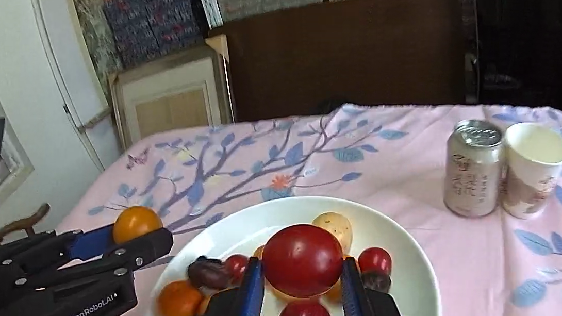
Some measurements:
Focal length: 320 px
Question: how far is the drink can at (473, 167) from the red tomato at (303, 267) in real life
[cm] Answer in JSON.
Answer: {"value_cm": 23.1}

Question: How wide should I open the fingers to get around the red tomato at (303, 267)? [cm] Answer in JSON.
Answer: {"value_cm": 3.1}

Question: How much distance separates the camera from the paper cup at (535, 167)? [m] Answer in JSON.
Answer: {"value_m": 0.235}

